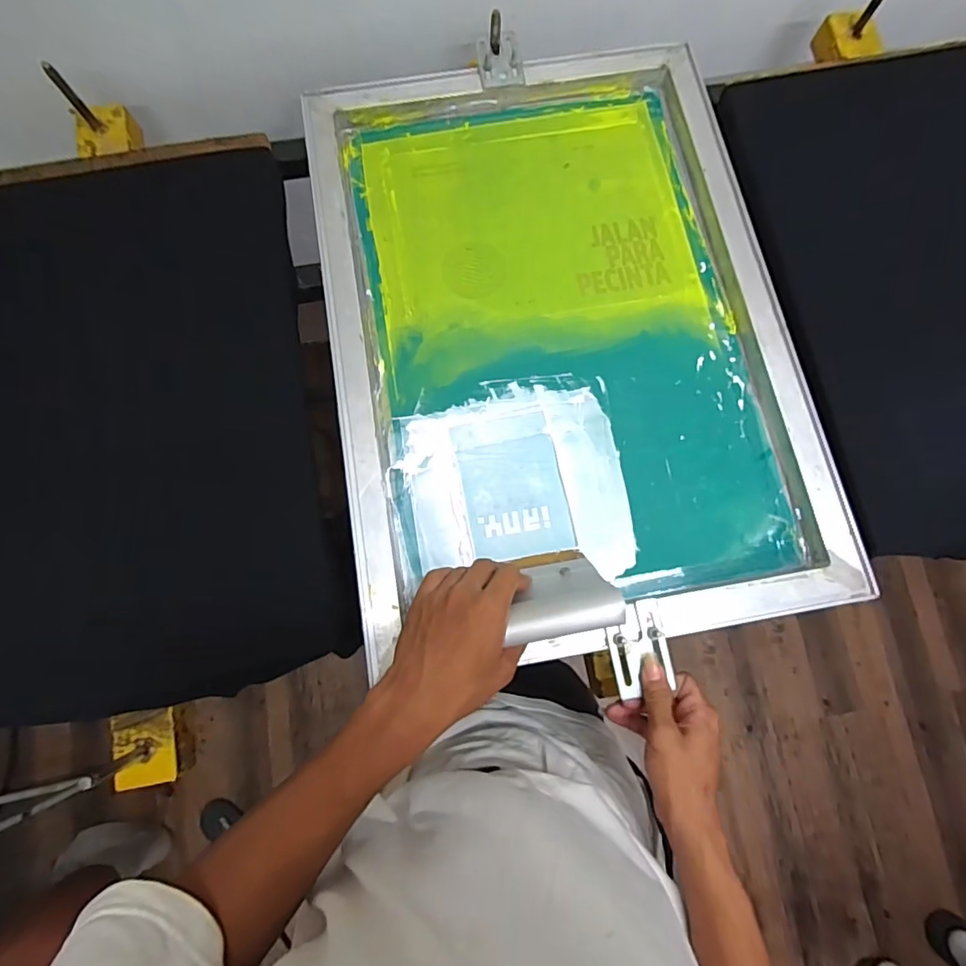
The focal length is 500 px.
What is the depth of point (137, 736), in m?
0.478
